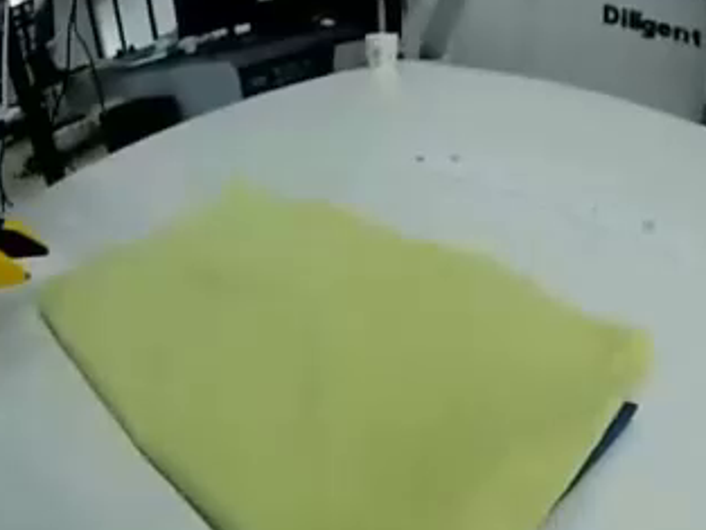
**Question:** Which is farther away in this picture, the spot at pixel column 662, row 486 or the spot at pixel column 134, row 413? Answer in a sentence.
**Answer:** Between the spot at pixel column 662, row 486 and the spot at pixel column 134, row 413, the more distant from the lens is the spot at pixel column 134, row 413.

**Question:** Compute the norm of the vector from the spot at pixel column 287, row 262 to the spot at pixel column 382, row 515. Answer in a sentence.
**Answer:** The vector from the spot at pixel column 287, row 262 to the spot at pixel column 382, row 515 has a length of 18.9 cm.

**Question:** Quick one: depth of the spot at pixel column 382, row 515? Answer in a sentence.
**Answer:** The distance between the camera and the spot at pixel column 382, row 515 comes out to 16.1 cm.

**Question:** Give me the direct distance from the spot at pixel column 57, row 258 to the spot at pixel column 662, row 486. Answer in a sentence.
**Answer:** From the spot at pixel column 57, row 258 to the spot at pixel column 662, row 486 it is 48.3 cm.

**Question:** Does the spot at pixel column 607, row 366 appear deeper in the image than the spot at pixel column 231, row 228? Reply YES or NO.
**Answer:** NO

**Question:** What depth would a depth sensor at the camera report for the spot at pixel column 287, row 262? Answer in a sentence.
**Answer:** From where the picture was taken, the spot at pixel column 287, row 262 is about 31.4 cm away.

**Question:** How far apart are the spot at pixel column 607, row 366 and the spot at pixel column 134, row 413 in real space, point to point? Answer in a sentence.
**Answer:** A string stretched from the spot at pixel column 607, row 366 to the spot at pixel column 134, row 413 would measure 24.1 cm.

